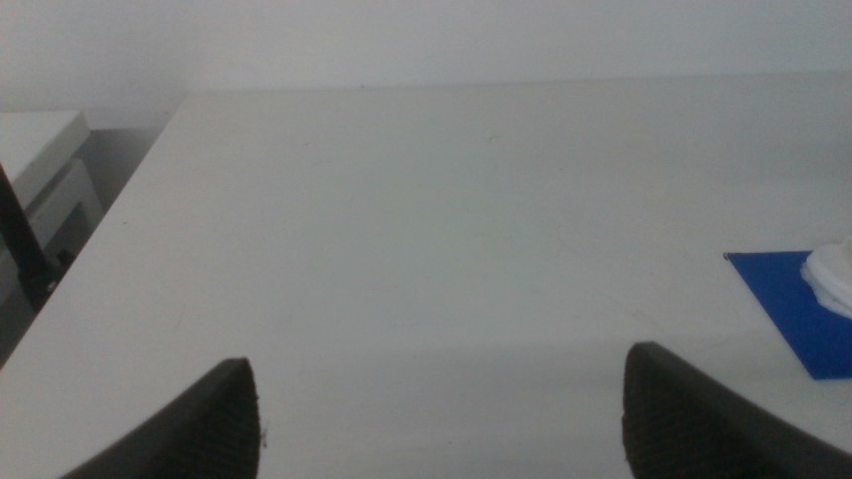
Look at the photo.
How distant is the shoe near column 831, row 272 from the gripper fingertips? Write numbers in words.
thirty centimetres
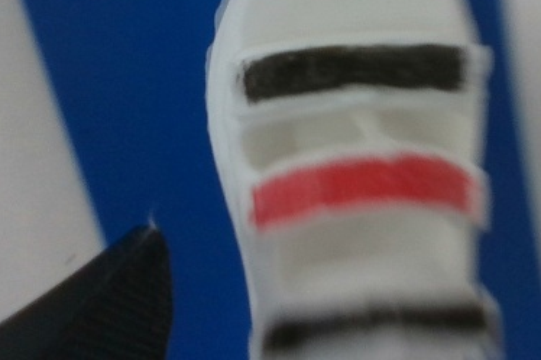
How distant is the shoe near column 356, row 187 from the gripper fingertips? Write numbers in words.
two centimetres
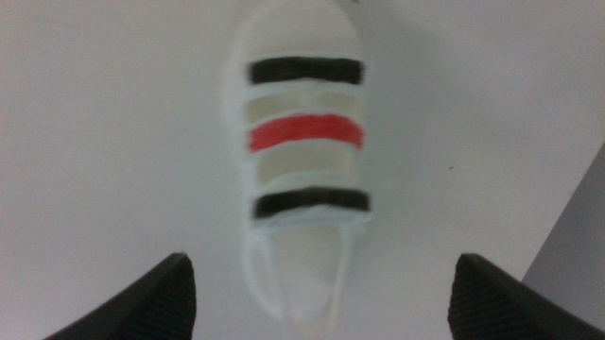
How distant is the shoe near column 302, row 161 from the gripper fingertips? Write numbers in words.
four centimetres
